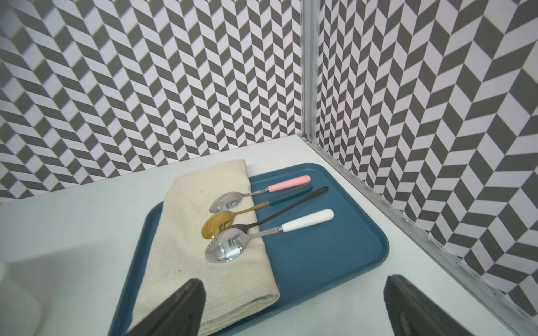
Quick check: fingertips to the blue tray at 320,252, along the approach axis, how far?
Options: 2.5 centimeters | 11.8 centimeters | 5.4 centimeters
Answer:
11.8 centimeters
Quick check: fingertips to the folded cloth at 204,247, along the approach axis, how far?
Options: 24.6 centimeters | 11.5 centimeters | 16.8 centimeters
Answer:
11.5 centimeters
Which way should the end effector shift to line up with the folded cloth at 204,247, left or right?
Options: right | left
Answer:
left
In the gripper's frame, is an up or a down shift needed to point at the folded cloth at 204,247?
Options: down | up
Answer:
down
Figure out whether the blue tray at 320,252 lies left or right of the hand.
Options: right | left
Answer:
right
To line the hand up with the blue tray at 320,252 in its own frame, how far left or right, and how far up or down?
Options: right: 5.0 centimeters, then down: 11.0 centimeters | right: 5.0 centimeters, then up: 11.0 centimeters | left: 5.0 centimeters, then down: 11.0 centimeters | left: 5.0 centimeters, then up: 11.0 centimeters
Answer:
right: 5.0 centimeters, then down: 11.0 centimeters
